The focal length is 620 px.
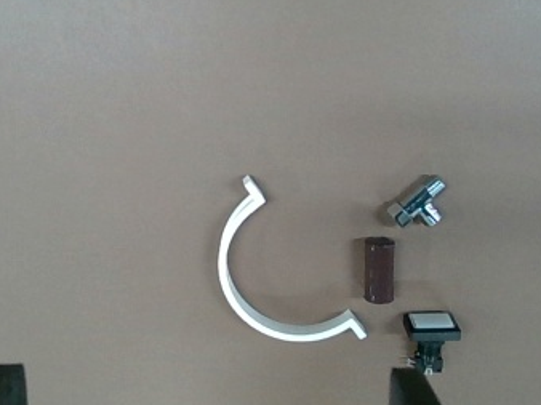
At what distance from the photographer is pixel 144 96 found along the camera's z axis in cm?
58.6

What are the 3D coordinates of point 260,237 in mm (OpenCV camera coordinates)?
(-11, 35, 624)

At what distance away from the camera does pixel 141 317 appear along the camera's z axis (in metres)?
0.641

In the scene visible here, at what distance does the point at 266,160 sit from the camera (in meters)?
0.605

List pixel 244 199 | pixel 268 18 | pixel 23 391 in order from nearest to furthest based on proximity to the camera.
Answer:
pixel 23 391 < pixel 268 18 < pixel 244 199

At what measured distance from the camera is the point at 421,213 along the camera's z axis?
1.996 ft

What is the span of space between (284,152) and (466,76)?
0.189m

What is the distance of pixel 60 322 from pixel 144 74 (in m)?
0.271

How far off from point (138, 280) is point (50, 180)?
0.439ft

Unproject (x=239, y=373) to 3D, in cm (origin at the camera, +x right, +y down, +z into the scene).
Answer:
(-3.3, 17.9, 65.9)

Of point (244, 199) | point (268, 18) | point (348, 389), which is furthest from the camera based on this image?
point (348, 389)

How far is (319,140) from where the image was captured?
23.71 inches

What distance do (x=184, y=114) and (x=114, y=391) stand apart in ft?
0.997

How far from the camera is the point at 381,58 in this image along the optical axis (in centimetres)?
58.5

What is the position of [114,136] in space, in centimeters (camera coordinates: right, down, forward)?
(-15.2, -6.4, 59.4)

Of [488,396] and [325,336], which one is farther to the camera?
[488,396]

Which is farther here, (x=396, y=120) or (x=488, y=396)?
(x=488, y=396)

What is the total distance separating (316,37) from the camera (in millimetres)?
578

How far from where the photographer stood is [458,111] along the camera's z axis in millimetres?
600

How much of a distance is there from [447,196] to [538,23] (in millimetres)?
184

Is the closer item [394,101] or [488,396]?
[394,101]

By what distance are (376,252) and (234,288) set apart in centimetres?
14.6

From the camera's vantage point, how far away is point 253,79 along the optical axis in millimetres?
586
